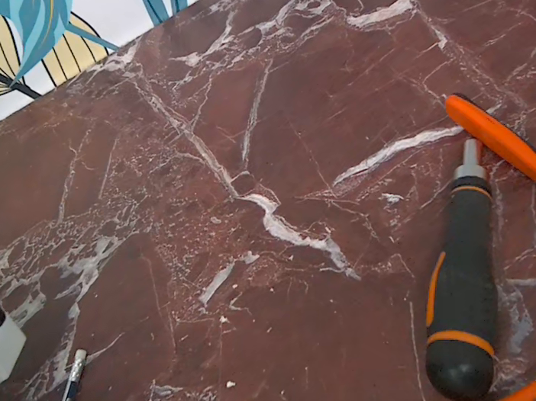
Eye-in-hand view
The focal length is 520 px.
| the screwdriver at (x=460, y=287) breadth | 2.9 cm. |
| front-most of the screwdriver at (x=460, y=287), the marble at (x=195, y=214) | The screwdriver. |
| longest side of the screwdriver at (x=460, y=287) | 15.4 cm. |
